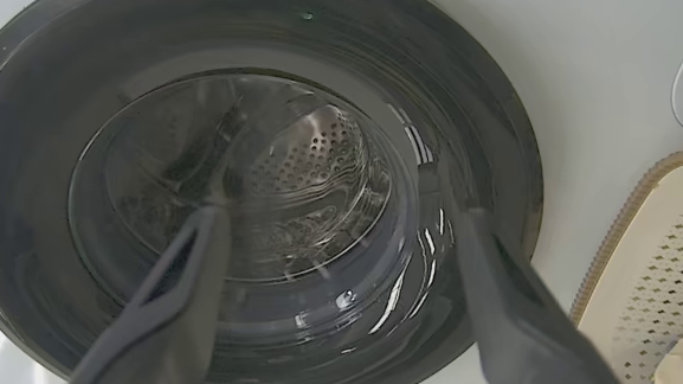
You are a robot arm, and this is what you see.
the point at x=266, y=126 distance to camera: 51.5 cm
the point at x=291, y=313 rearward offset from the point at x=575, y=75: 13.8 cm
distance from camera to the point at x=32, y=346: 51.7 cm
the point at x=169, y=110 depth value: 47.7 cm
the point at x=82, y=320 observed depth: 53.0 cm
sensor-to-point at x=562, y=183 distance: 51.8 cm
